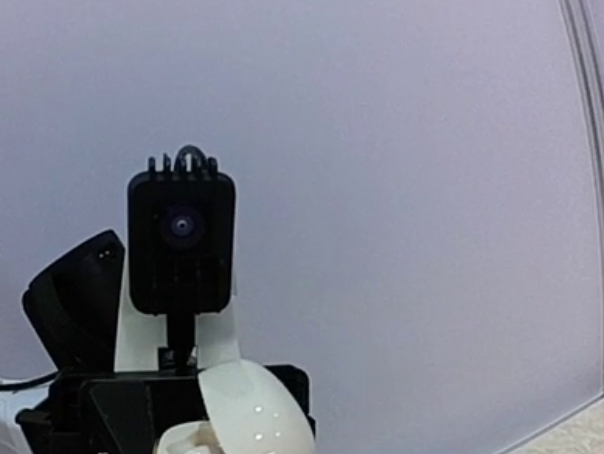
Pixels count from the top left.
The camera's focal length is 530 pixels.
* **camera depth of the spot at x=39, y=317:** 0.248 metres
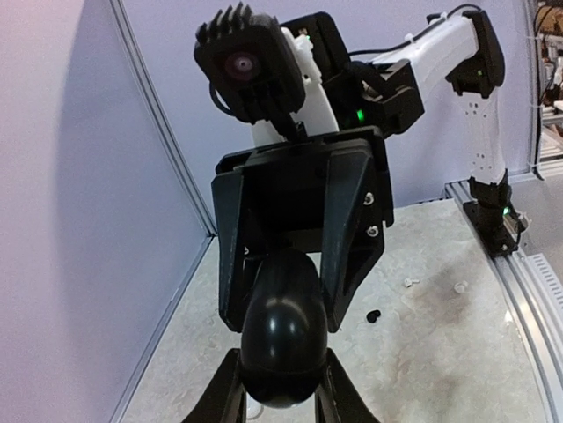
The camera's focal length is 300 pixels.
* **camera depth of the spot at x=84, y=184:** 0.521 metres
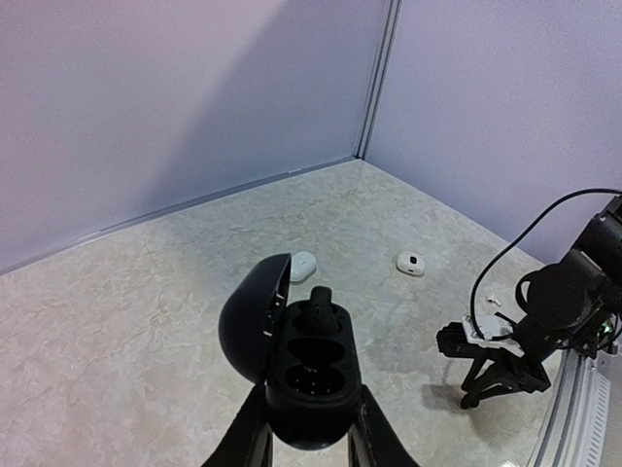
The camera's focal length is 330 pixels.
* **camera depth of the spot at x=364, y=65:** 0.847 metres
